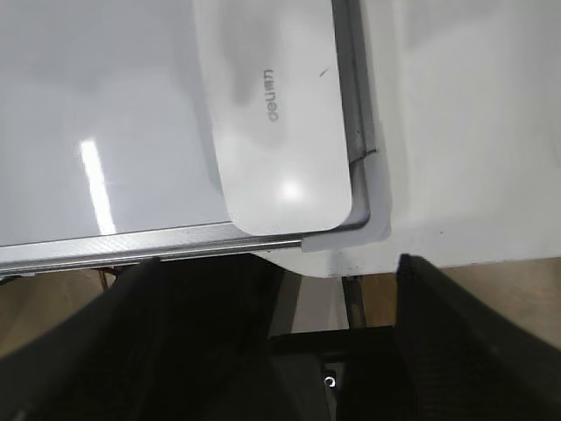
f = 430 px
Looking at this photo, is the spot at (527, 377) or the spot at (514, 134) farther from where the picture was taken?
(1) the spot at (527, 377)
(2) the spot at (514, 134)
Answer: (2)
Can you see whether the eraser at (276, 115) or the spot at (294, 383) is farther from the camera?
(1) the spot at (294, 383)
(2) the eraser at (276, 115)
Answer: (1)
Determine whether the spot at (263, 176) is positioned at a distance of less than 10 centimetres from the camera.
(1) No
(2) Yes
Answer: (1)
